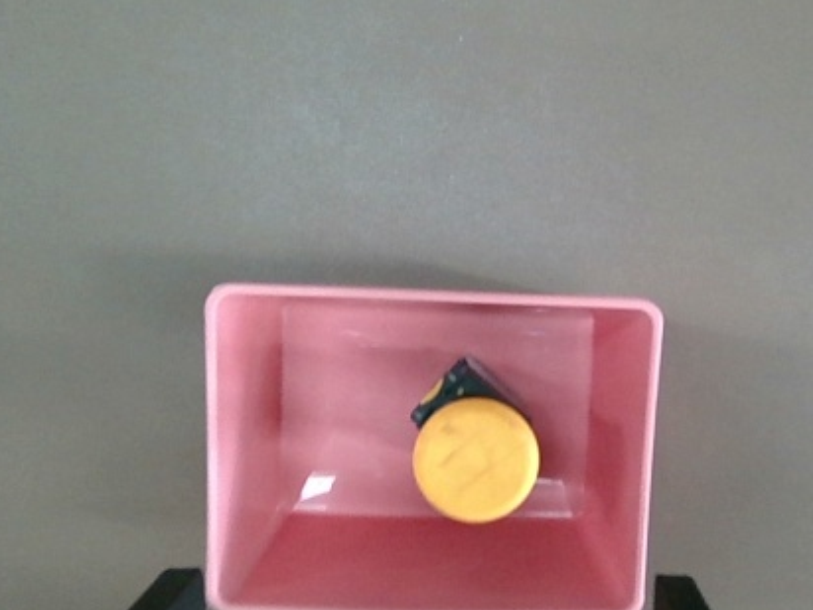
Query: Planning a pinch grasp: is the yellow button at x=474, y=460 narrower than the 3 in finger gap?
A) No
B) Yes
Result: B)
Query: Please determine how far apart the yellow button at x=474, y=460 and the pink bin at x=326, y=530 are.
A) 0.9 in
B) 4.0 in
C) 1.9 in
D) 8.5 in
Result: B)
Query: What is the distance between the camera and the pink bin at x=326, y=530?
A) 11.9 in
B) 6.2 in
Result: A)
